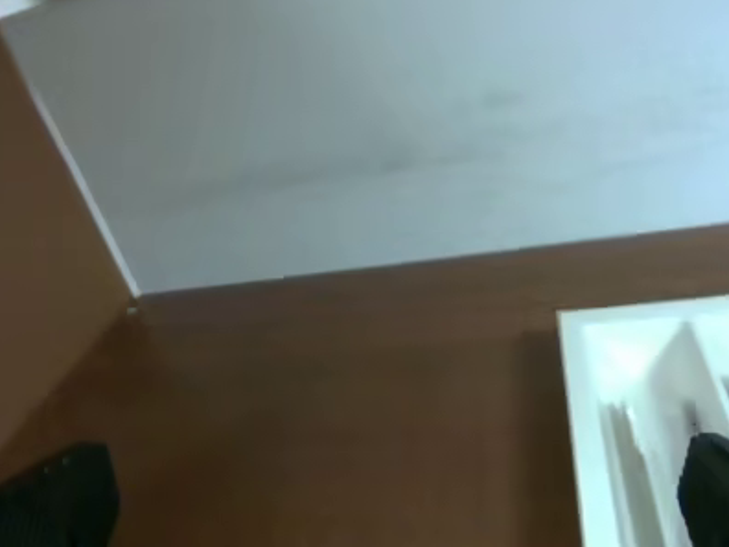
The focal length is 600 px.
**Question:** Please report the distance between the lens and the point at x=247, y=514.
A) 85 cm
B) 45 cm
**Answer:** B) 45 cm

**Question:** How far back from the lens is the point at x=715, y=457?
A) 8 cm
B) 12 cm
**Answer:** A) 8 cm

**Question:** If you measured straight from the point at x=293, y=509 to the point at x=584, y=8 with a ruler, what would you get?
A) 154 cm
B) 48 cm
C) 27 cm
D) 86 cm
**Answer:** B) 48 cm

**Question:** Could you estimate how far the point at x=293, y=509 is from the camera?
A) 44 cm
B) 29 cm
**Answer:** A) 44 cm

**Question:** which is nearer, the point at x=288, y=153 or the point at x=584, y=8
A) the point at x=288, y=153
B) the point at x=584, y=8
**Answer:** B) the point at x=584, y=8

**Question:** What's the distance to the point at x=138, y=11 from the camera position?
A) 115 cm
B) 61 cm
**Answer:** B) 61 cm

